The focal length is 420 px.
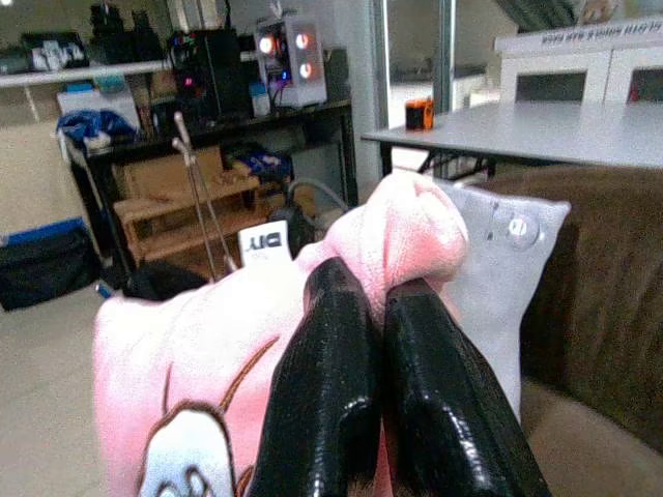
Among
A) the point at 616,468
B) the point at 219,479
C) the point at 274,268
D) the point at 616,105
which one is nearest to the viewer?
the point at 219,479

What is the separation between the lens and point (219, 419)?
122mm

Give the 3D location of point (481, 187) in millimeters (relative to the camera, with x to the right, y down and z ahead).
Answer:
(288, -111, 808)

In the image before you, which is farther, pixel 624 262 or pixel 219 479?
pixel 624 262

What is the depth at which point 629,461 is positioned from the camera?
0.591m

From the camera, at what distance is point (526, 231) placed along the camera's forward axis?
2.049 feet

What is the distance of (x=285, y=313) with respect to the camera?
5.08 inches

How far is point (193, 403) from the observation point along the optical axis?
13.1 centimetres

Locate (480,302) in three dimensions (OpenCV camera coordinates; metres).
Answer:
(0.213, 0.082, 0.603)

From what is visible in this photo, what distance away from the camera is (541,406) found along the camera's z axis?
680mm

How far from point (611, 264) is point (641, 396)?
7.59 inches

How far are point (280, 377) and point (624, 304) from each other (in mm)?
714

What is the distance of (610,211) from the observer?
2.147 feet

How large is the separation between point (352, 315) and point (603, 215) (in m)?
0.728

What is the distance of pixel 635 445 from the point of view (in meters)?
0.613

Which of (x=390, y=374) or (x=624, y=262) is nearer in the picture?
(x=390, y=374)

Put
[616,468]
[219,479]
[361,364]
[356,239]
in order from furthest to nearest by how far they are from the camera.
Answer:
1. [616,468]
2. [219,479]
3. [356,239]
4. [361,364]

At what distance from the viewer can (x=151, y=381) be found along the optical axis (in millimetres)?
149

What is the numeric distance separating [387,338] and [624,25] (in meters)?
1.566

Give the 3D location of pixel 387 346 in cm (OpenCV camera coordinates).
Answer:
(1.0, 1.8, 7.4)

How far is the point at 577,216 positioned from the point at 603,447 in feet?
1.144

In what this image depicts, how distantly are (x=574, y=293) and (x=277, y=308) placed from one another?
26.68 inches

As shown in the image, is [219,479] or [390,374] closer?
[390,374]
